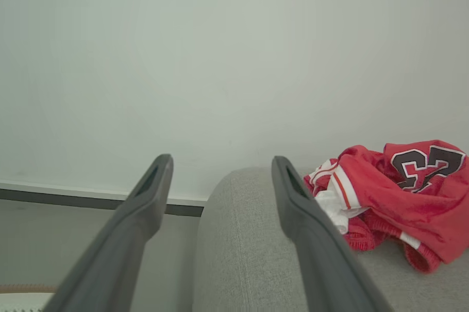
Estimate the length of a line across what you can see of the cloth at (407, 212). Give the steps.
Real size ~ 16.3 cm
Edges: (378, 152), (435, 269)
Apparent size = sqrt((435 - 378)**2 + (269 - 152)**2) = 130 px
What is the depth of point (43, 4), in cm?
54.5
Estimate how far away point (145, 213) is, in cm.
8.0
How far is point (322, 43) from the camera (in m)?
0.62
